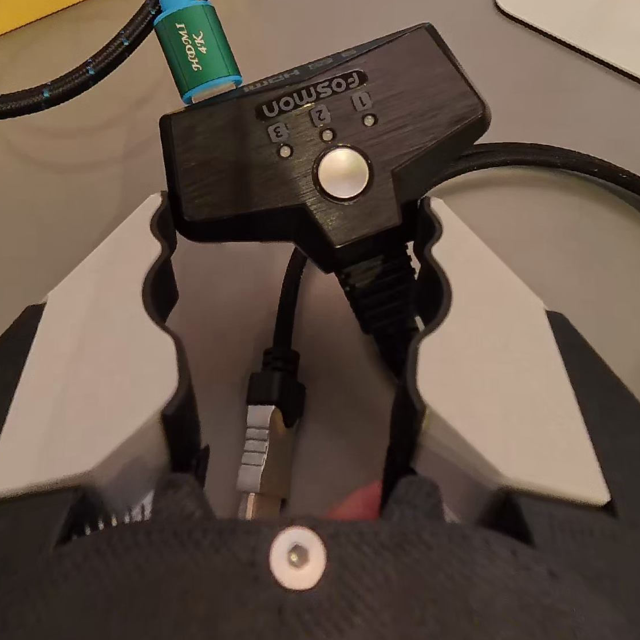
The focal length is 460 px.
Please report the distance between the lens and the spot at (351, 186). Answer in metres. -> Roughly 0.126 metres
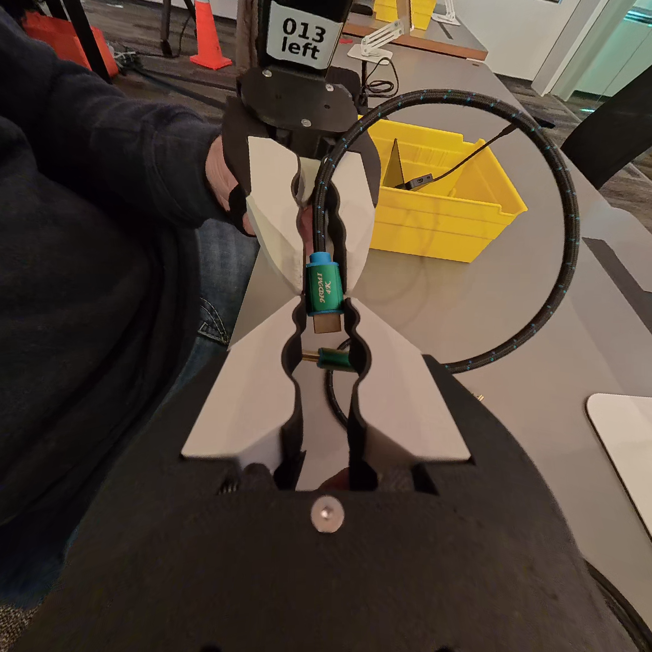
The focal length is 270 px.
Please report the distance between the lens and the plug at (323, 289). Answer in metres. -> Roughly 0.137 metres
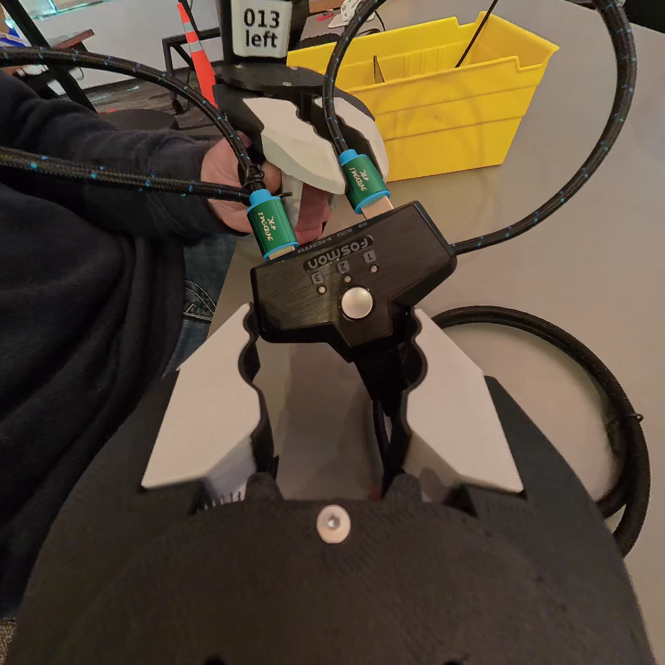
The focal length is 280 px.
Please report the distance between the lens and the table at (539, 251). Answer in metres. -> Roughly 0.255 metres
